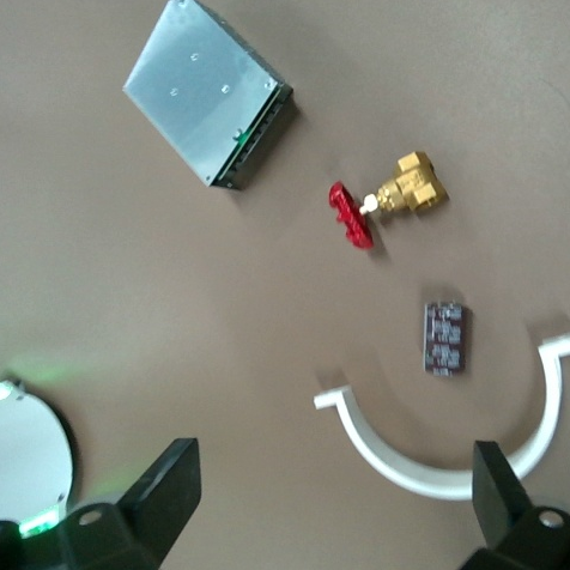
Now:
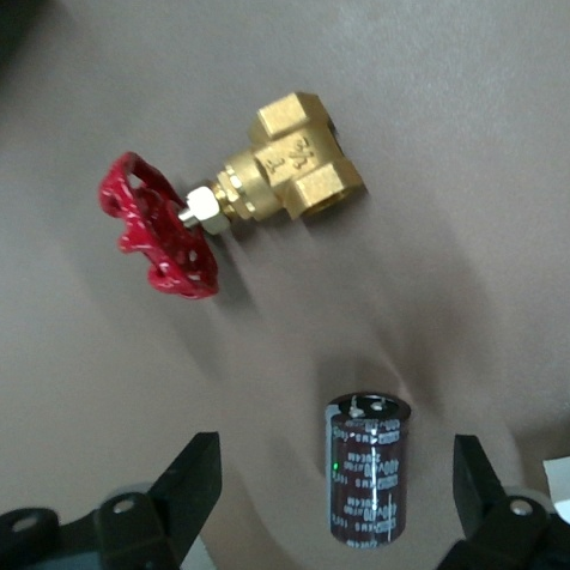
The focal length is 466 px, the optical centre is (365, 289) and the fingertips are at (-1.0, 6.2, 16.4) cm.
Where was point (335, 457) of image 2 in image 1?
[428, 327]
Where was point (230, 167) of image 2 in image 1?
[384, 185]
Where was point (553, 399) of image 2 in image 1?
[547, 305]
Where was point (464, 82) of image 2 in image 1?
[497, 142]
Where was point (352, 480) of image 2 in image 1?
[436, 337]
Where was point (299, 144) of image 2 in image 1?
[416, 174]
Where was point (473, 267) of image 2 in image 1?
[503, 236]
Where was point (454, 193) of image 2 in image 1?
[492, 197]
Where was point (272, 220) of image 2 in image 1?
[401, 212]
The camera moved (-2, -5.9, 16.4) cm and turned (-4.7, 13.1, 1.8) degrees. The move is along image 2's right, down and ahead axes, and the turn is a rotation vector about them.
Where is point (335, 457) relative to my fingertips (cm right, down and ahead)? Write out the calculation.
In image 1: (428, 327)
Lens distortion: small
Without the rotation = (428, 327) rotated by (4.7, -13.1, -1.8) degrees = (321, 288)
Shift in y = 288 − 457 = -169 px
Pixels from centre = 288 − 289 = -1 px
Depth = (focal length × move down − pixels from centre × move ahead) / shift = (466 × (-5.9) − (-1) × 16.4) / (-169) = (-2749.4 − (-16.4)) / (-169) = -2733 / (-169) = 16.2 cm
Right of the camera = (x − centre x) × depth / focal length = (335 − 365) × 16.2 / 466 = -1.0 cm
Down from the camera = (y − centre y) × depth / focal length = (457 − 289) × 16.2 / 466 = 5.8 cm
From the fingertips = (right, down, depth) − fingertips = (-1.0, 5.8, 16.2) − (-1.0, 6.2, 16.4) = (0.0, -0.4, -0.2) cm
Between the fingers? yes
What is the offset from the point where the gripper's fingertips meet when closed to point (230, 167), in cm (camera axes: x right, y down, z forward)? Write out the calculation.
In image 1: (384, 185)
Lens distortion: small
Without the rotation = (384, 185) rotated by (4.7, -13.1, -1.8) degrees = (271, 143)
Shift in x = 271 − 230 = 41 px
Pixels from centre = 271 − 365 = -94 px
Depth = (focal length × move right − pixels from centre × move ahead) / shift = (466 × (-2) − (-94) × 16.4) / 41 = (-932 − (-1541.6)) / 41 = 609.6 / 41 = 14.9 cm
Right of the camera = (x − centre x) × depth / focal length = (230 − 365) × 14.9 / 466 = -4.3 cm
Down from the camera = (y − centre y) × depth / focal length = (167 − 289) × 14.9 / 466 = -3.9 cm
From the fingertips = (right, down, depth) − fingertips = (-4.3, -3.9, 14.9) − (-1.0, 6.2, 16.4) = (-3.3, -10.1, -1.5) cm
Between the fingers? no
